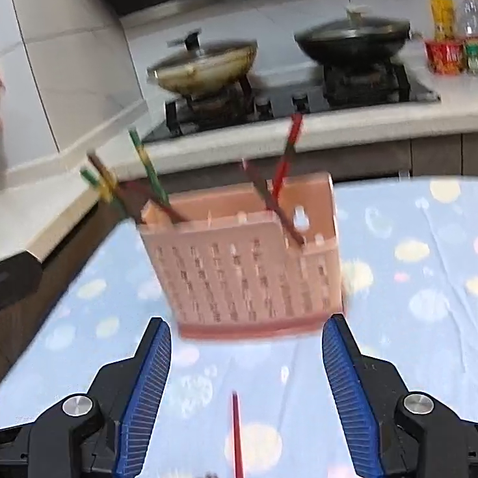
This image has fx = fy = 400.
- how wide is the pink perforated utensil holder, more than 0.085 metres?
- Yes.
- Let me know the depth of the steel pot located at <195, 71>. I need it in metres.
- Approx. 0.960 metres.
